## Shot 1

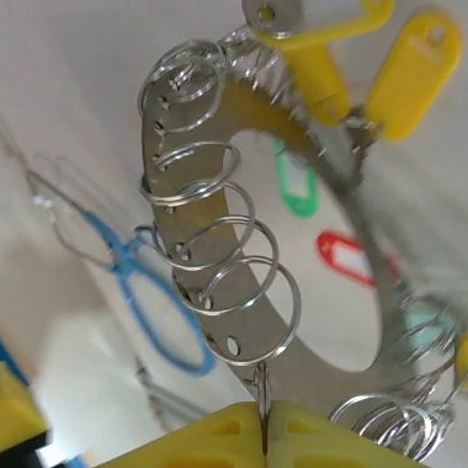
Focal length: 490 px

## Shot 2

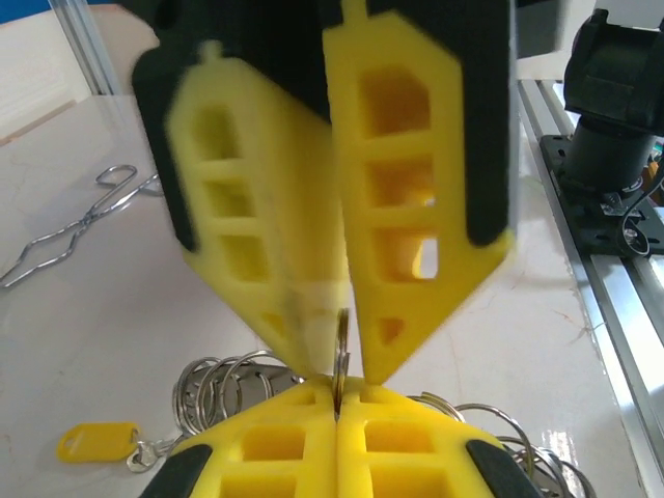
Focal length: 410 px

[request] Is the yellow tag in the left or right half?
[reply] Left
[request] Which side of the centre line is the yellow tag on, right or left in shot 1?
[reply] Right
